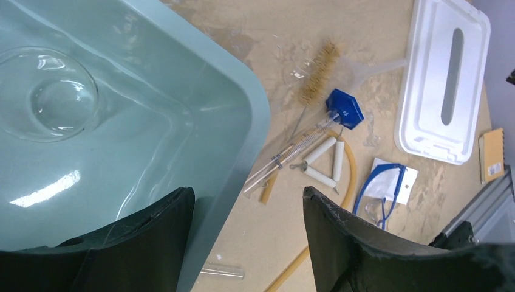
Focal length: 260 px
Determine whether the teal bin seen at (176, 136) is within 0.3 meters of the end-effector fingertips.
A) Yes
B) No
A)
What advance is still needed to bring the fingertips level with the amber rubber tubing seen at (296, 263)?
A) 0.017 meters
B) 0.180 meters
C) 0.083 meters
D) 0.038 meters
D)
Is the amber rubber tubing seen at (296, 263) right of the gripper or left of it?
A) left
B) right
B)
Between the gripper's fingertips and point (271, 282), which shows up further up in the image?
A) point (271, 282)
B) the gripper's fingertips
B)
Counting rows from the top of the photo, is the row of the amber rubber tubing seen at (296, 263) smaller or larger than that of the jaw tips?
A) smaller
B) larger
B)
